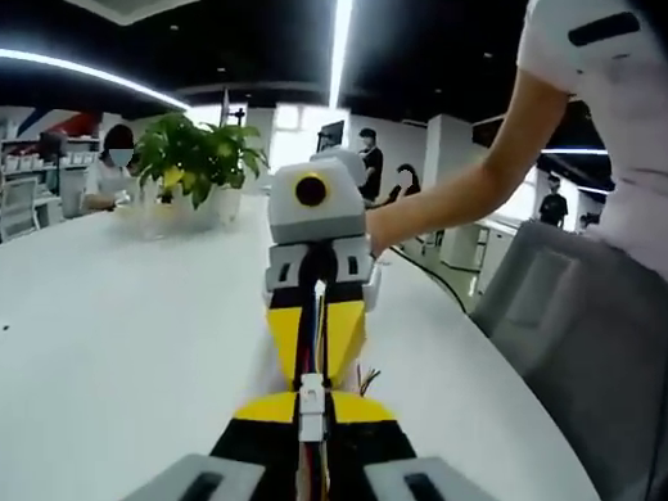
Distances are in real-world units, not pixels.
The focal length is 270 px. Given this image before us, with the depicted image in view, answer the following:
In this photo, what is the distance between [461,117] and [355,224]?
5.943 m

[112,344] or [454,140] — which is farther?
[454,140]

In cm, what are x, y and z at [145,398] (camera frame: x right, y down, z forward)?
(-13.6, 10.7, 14.0)

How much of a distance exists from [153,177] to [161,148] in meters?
0.086

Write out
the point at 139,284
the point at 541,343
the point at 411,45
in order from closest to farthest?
the point at 541,343 < the point at 139,284 < the point at 411,45

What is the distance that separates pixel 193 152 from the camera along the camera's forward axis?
0.563 metres

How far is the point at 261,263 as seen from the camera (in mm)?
460

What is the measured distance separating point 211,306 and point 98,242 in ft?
1.480

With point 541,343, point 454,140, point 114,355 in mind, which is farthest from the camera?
point 454,140

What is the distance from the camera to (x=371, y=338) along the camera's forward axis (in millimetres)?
278

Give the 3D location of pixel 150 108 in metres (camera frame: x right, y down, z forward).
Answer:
(-4.116, -3.378, 4.560)

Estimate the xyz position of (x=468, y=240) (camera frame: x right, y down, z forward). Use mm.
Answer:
(2079, -170, 3836)

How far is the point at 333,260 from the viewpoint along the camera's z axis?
0.210m

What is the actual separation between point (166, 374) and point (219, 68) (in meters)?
5.123

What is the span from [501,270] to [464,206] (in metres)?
0.114

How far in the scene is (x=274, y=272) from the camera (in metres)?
0.188

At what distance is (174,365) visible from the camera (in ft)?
0.606

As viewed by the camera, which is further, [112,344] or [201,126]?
[201,126]

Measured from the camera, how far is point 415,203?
34.6cm

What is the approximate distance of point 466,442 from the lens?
0.471 ft

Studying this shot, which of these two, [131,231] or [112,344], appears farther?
[131,231]

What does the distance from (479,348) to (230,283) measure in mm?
343

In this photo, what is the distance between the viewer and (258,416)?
0.254 feet
